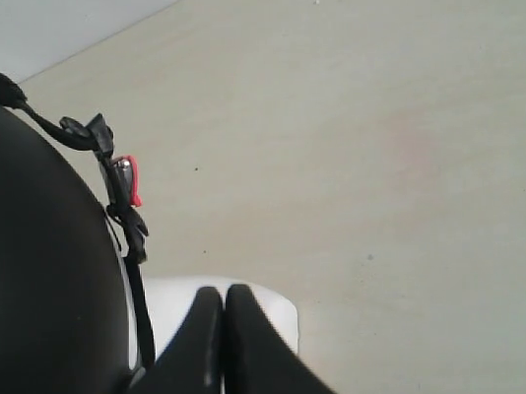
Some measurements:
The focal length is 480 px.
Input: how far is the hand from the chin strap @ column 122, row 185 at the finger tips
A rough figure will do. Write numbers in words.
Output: twelve centimetres
